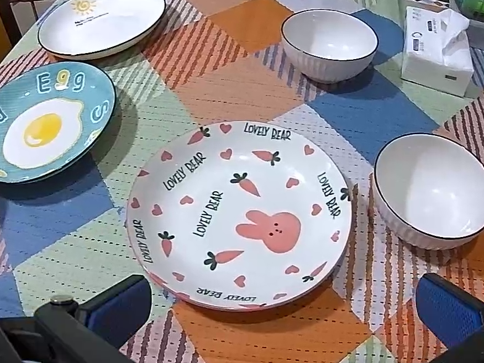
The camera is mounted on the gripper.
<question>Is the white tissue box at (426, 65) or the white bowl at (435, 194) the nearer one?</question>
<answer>I'd say the white bowl.</answer>
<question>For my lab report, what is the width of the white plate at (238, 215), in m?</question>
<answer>About 0.193 meters across.</answer>
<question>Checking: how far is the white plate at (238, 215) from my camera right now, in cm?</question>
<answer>About 37.5 centimeters.</answer>
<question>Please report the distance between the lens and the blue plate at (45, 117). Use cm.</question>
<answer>Approximately 44.3 centimeters.</answer>
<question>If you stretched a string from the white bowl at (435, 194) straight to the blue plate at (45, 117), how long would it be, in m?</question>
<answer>Best guess: 0.449 meters.</answer>
